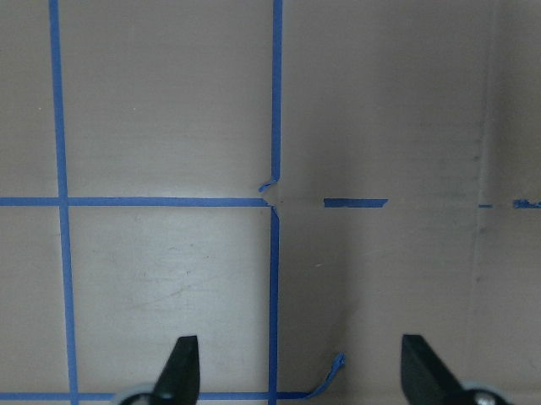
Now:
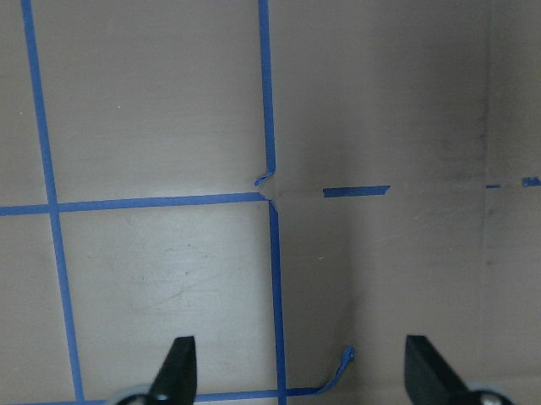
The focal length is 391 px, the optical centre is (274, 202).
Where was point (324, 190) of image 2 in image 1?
[324, 200]
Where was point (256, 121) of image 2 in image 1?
[264, 130]
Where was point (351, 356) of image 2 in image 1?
[341, 363]
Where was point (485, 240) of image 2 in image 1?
[476, 257]
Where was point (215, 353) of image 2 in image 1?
[209, 352]
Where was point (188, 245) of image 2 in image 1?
[191, 246]
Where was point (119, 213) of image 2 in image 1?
[127, 210]
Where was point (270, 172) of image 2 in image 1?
[275, 180]
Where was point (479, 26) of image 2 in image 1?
[479, 55]
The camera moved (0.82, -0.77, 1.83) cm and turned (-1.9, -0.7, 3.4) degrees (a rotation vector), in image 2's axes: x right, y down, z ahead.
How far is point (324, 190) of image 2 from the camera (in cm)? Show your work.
In image 1: (324, 200)
Lens distortion: small
With the camera's turn undone = (324, 200) rotated by (1.9, 0.7, -3.4) degrees = (328, 184)
Shift in y = 184 - 190 = -6 px, too small to triangulate
Depth ~ 43.5 cm
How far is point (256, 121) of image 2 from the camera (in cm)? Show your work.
In image 1: (264, 130)
Lens distortion: small
With the camera's turn undone = (264, 130) rotated by (1.9, 0.7, -3.4) degrees = (264, 117)
Shift in x = 264 - 256 = 8 px, too small to triangulate
Depth ~ 42.1 cm
